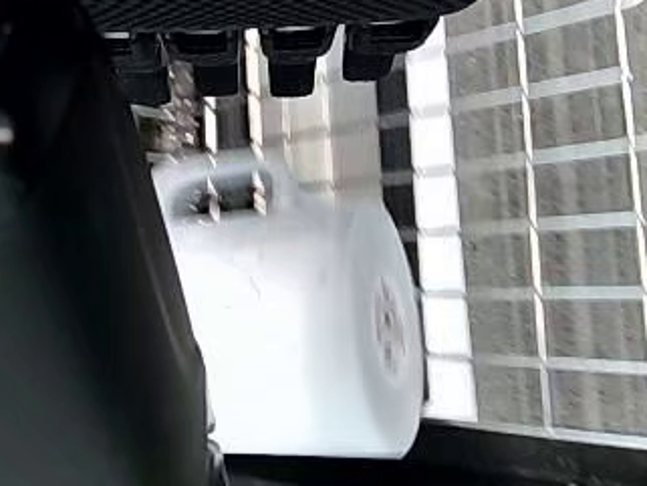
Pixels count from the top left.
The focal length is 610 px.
Relative to the camera, the point at (160, 283) sits at a depth of 6.6 centimeters.
Relative to the camera, the point at (134, 456) sits at a depth of 6.3 centimeters.
Relative to the camera, the point at (172, 414) sits at a depth of 6.8 centimeters.
Relative to the camera, the point at (119, 158) sits at a depth of 5.9 centimeters.
Relative to the camera, the point at (99, 366) sits at a depth of 5.6 centimeters.
Relative to the camera, the point at (148, 1) sits at a depth of 6.6 centimeters.
The depth of the point at (134, 150) is 6.3 centimeters.
The point at (160, 283) and the point at (172, 414) are 1.5 centimeters apart.
